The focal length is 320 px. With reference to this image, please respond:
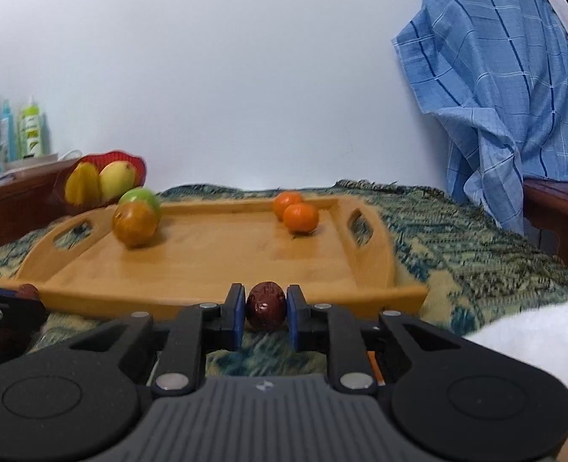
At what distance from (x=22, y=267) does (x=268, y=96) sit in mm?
669

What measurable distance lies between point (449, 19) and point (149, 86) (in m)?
0.805

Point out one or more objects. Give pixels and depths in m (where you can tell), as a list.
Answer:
- white towel (541, 334)
- patterned cloth (460, 250): 0.314 m
- tray (227, 258): 0.306 m

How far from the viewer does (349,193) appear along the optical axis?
609 mm

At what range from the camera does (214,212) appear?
0.441m

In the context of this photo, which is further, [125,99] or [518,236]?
[125,99]

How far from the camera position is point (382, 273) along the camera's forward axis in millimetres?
226

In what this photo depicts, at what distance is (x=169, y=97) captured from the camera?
74.4cm

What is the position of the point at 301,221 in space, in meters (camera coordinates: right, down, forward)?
(0.019, -0.010, 0.339)

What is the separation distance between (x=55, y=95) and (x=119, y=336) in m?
1.039

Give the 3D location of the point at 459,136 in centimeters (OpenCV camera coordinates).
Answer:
(44.2, -22.7, 67.7)

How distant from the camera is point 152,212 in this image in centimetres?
33.7

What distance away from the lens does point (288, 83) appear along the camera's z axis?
729 millimetres

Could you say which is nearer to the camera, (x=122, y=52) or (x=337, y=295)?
(x=337, y=295)

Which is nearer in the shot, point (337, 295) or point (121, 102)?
point (337, 295)

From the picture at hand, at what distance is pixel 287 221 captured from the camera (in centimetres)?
34.7

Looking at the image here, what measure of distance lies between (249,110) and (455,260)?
62.9cm

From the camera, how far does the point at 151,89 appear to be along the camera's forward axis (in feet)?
2.415
